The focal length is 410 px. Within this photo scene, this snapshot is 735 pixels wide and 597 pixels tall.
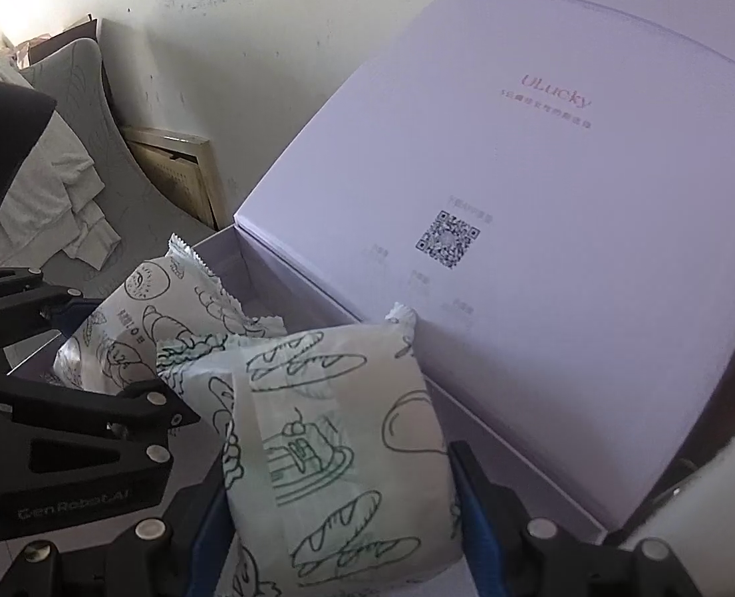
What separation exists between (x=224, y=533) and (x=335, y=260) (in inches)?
4.61

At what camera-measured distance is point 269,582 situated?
0.073 meters

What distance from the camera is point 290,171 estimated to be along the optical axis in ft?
0.661

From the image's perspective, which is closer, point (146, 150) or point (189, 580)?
point (189, 580)

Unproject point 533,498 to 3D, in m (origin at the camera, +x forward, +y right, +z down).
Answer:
(0.120, 0.059, 0.067)

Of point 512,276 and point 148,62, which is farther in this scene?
point 148,62

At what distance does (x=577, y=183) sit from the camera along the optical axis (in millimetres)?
136

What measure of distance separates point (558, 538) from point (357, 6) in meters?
0.455

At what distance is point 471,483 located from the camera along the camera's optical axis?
9.0 cm

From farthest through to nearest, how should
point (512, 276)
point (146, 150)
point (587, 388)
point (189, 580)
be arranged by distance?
point (146, 150)
point (512, 276)
point (587, 388)
point (189, 580)

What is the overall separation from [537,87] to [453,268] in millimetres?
98

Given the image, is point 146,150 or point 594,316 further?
point 146,150

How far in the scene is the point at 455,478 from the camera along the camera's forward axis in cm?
9.6

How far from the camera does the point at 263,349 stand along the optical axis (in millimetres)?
108

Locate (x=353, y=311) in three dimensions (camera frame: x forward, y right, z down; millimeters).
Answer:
(161, -5, 5)

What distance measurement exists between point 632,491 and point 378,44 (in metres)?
0.424

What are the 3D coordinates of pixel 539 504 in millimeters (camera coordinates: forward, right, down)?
(119, 61, 69)

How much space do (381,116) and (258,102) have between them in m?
0.424

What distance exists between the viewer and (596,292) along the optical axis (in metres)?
0.122

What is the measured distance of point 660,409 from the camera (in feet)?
0.334

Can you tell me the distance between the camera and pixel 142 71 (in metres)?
0.644

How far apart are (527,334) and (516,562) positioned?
7.8 centimetres

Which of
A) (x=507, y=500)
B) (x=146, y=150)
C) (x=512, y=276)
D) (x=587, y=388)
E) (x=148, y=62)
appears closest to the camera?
(x=507, y=500)
